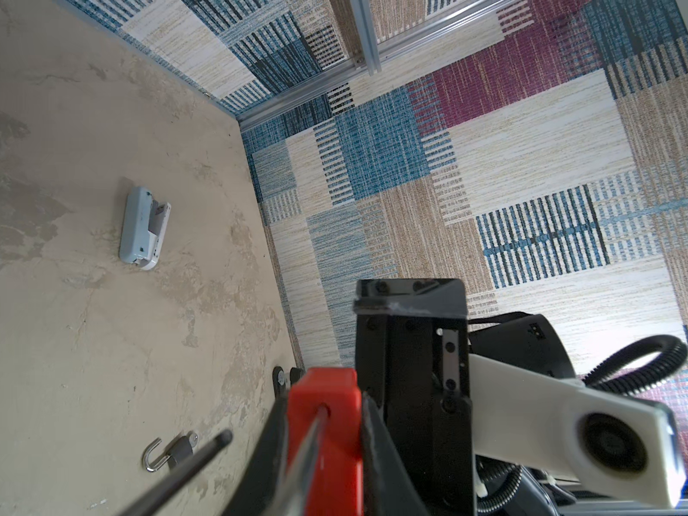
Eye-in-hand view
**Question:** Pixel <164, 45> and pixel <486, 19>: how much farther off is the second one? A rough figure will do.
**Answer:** 0.14m.

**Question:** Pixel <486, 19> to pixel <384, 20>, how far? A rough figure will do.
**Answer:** 0.24m.

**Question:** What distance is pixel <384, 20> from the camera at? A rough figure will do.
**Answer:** 0.61m.

